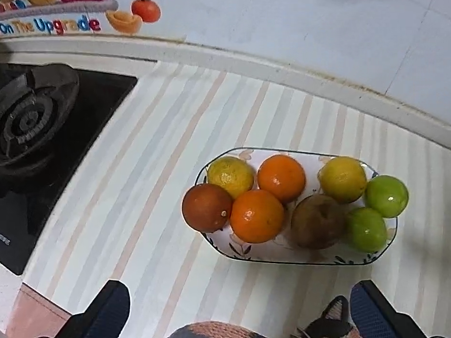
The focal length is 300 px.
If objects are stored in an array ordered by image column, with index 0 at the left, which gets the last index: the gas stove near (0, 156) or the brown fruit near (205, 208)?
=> the brown fruit
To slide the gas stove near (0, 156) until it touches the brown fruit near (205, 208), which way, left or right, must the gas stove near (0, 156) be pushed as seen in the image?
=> right
